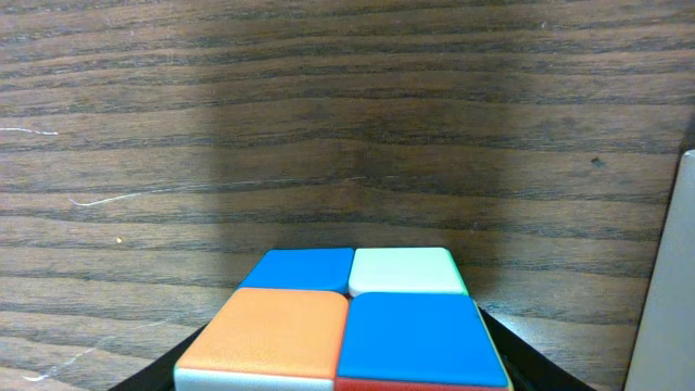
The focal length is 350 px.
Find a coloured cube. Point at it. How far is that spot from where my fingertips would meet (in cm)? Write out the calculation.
Where the fingertips would meet: pixel (346, 321), depth ≈ 9.5 cm
Coloured cube: pixel (416, 269), depth ≈ 8.1 cm
Ahead = object depth - fingertip depth = 8.1 - 9.5 = -1.4 cm
Right of the fingertips ≈ 1.6 cm
Down from the fingertips ≈ -1.7 cm
Total distance = √(ahead² + right² + down²) = √((-1.4)² + 1.6² + (-1.7)²) = 2.7 cm
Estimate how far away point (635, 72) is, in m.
0.081
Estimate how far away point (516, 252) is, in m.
0.093
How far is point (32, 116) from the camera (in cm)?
9.8
